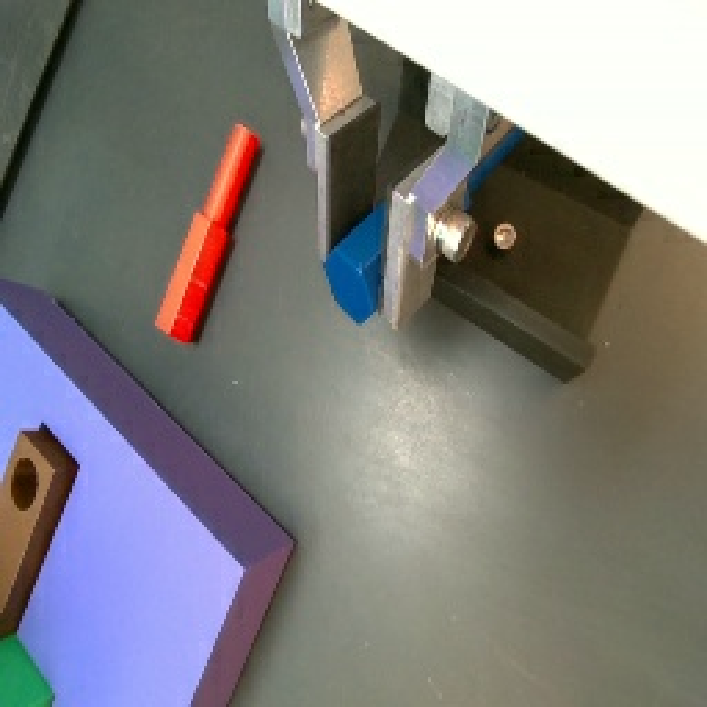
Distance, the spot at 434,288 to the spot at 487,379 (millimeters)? 43 millimetres
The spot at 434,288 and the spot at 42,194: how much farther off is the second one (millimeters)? 125 millimetres
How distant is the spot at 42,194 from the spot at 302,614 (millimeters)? 297 millimetres
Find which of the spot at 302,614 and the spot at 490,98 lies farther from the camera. the spot at 302,614
